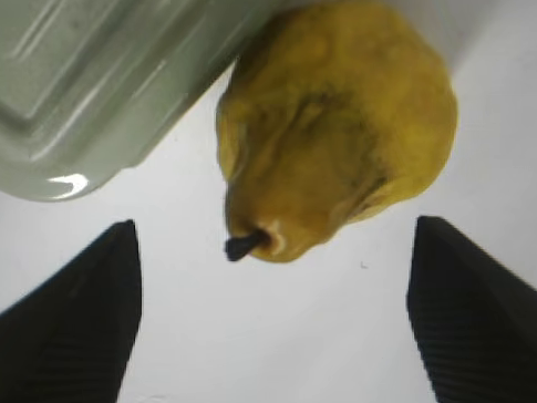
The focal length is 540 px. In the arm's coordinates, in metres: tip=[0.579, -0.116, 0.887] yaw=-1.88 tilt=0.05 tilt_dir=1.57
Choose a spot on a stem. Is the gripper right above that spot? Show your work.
Stem: pixel (244, 246)
Where the gripper would land: (274, 239)
Offset right in the image ≈ -0.007 m
Offset up in the image ≈ 0.000 m
Image right, in the arm's axes = (cos(yaw), sin(yaw)) = (cos(-1.88), sin(-1.88)) = (-0.304, -0.953)
Image up, in the arm's axes = (-sin(yaw), cos(yaw)) = (0.953, -0.304)
Move = offset right × image right + offset up × image up = -0.007 × (-0.304, -0.953) + 0.000 × (0.953, -0.304) = (0.002, 0.007) m
New position = tip + move = (0.579, -0.116) + (0.002, 0.007) = (0.581, -0.109) m
Length of the move = √(0.002² + 0.007²) = 0.007 m
Lined up (within 0.02 m)? 0.007 < 0.02, so yes
